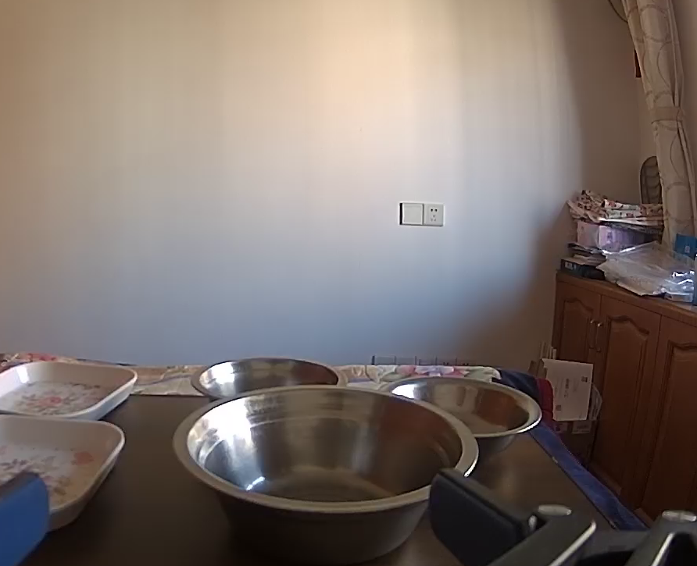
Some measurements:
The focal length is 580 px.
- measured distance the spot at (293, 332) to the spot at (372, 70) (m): 1.10
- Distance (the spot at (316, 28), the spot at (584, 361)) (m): 1.64
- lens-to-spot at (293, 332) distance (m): 2.28
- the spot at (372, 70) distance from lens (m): 2.19
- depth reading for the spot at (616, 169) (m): 2.31
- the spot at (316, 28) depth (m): 2.16
